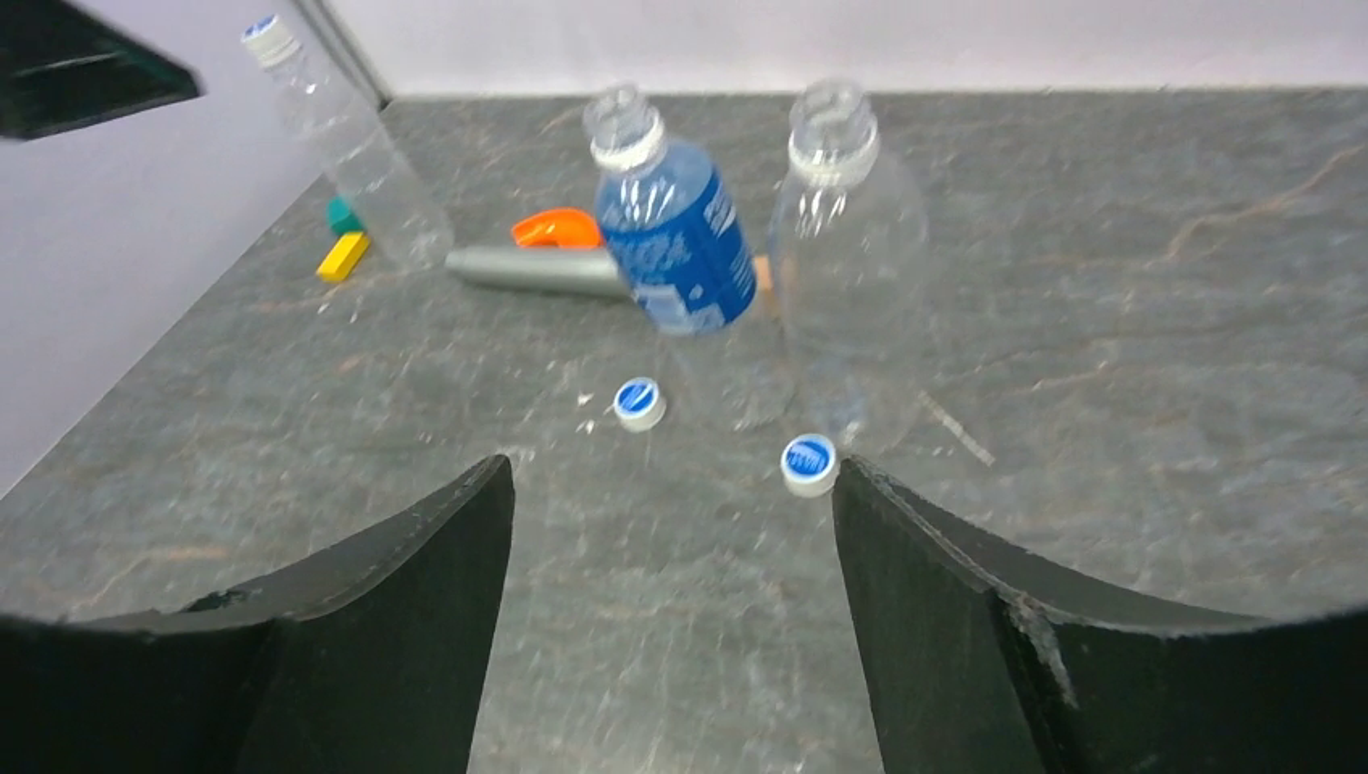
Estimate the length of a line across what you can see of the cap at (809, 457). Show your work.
Physical size ≈ 3.4 cm
Edge pixels: (809, 434), (809, 497)
Apparent size = 497 - 434 = 63 px
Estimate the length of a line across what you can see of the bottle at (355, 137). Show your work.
Physical size ≈ 5.6 cm
Edge pixels: (321, 164), (380, 119)
Apparent size = √((380 - 321)² + (164 - 119)²) = 74 px
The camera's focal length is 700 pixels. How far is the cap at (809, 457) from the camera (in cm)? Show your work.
Depth = focal length × physical size / apparent size = 700 × 3.4 / 63 = 37.8 cm
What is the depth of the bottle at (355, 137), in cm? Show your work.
Depth = focal length × physical size / apparent size = 700 × 5.6 / 74 = 53.0 cm
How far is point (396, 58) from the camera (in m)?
0.849
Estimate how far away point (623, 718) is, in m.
0.341
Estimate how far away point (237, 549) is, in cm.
48.2
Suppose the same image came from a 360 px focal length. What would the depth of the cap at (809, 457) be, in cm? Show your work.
Depth = focal length × physical size / apparent size = 360 × 3.4 / 63 = 19.4 cm
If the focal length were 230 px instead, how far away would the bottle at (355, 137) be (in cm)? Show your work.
Depth = focal length × physical size / apparent size = 230 × 5.6 / 74 = 17.4 cm
